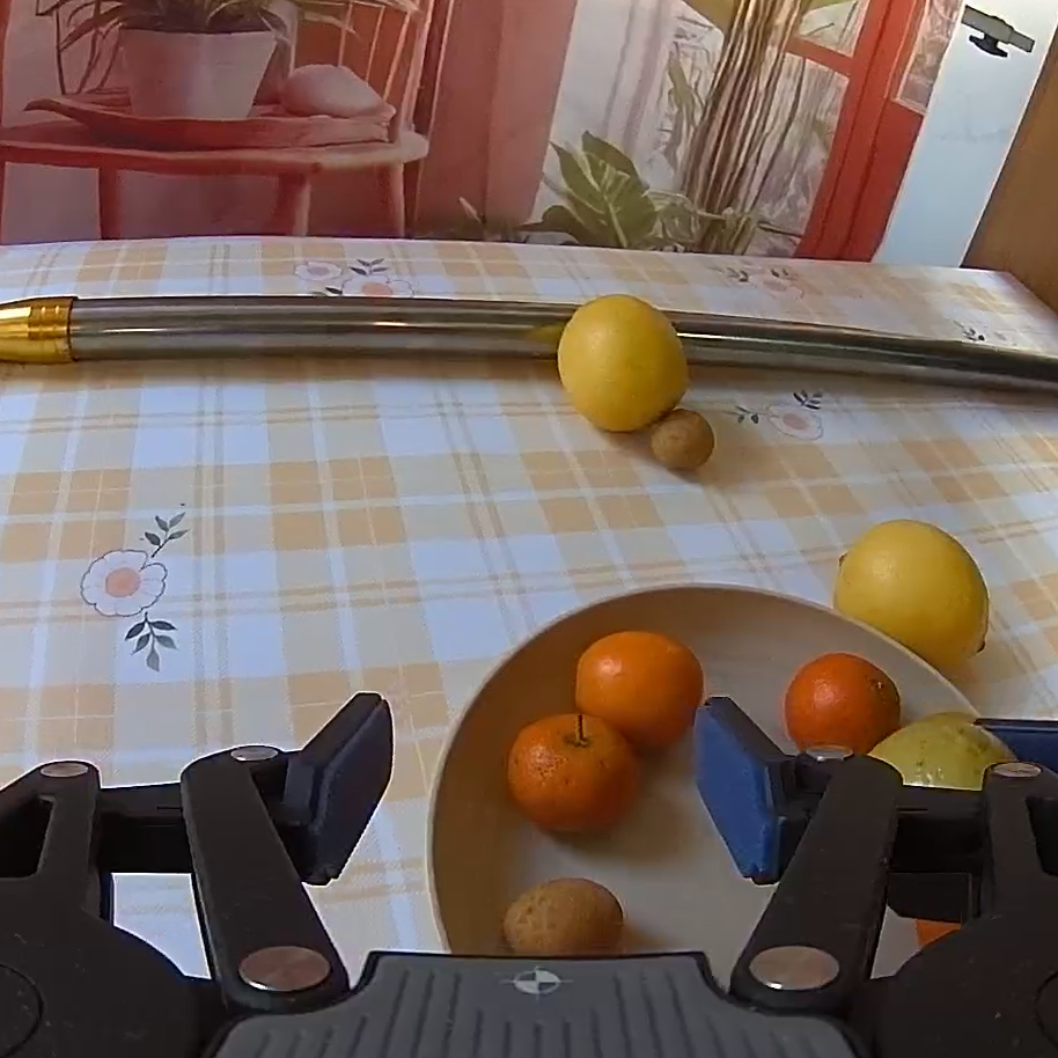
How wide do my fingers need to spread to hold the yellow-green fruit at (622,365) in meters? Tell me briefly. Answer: Roughly 0.054 meters.
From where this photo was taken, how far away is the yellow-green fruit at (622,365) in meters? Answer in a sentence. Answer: The depth is 0.363 meters.
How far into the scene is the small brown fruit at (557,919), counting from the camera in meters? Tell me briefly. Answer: 0.197 meters from the camera.
